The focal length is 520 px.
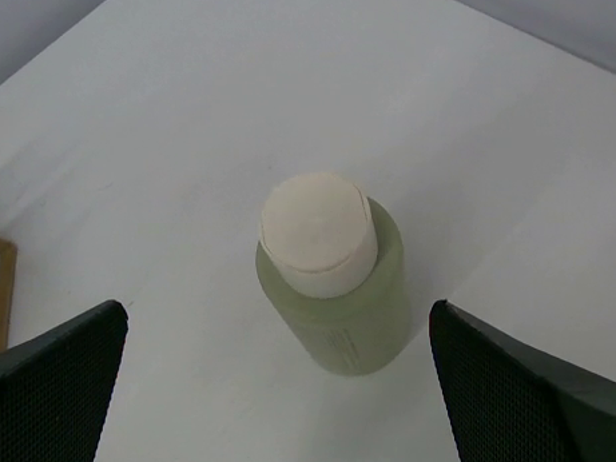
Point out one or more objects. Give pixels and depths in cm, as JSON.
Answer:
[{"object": "white table", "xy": [516, 124], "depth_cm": 40.1}, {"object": "upright olive-green bottle", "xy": [333, 286], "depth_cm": 22.0}]

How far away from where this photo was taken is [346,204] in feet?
0.709

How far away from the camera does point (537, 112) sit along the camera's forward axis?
1.322ft

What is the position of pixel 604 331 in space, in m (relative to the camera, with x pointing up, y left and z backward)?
(-0.062, -0.181, -0.323)

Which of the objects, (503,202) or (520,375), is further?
(503,202)

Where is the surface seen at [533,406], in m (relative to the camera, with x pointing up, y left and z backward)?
(-0.029, -0.038, -0.088)

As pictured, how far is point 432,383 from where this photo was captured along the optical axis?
326 mm

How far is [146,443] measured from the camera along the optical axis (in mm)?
338

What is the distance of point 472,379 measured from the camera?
0.116 meters

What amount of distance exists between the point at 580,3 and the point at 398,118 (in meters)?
0.152

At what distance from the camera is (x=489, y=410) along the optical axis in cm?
10.6

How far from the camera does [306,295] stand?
23.2 centimetres

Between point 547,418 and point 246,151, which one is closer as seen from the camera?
point 547,418

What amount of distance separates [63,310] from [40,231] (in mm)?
83

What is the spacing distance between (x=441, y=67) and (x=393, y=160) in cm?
9.9

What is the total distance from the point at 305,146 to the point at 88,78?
25.0 centimetres

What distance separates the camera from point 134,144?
0.463 meters
